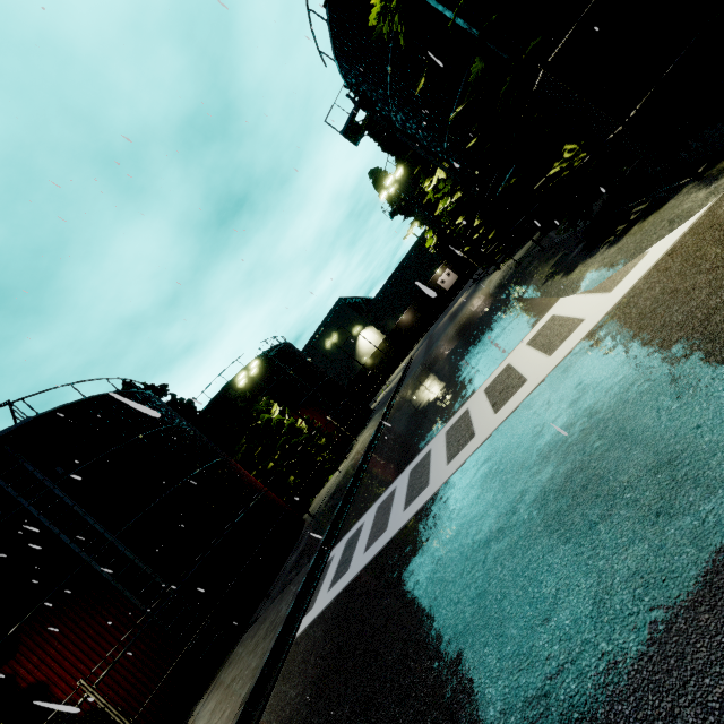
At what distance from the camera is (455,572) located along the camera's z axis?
14.2 feet

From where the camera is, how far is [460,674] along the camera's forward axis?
3162 millimetres

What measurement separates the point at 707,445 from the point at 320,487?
95.9 ft

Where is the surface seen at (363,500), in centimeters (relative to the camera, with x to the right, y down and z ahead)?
(6, 452, 1180)

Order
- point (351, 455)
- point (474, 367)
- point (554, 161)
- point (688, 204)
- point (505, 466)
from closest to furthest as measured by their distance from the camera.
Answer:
point (505, 466) → point (688, 204) → point (554, 161) → point (474, 367) → point (351, 455)

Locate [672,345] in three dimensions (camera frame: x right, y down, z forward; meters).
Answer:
(3.22, -0.17, 3.76)

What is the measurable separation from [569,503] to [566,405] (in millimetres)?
1697

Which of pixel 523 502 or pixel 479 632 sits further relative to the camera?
pixel 523 502

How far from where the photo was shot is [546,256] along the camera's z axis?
1289cm

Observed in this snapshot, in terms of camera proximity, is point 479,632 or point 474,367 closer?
point 479,632

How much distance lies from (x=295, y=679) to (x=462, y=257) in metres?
43.1

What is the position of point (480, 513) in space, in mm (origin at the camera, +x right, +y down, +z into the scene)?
(1565, 2000, 4793)

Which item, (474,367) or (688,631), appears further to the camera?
(474,367)

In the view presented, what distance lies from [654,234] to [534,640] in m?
6.36

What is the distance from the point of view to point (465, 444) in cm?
713

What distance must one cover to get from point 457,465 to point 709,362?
4.21m

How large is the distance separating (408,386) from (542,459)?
820 inches

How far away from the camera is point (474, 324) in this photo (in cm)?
1805

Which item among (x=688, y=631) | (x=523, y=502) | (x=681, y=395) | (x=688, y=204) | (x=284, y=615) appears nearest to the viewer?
(x=688, y=631)

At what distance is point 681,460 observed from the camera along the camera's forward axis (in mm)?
2736

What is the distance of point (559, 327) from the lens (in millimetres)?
7082

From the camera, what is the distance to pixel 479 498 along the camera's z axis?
5102mm

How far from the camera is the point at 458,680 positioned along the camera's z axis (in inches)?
124
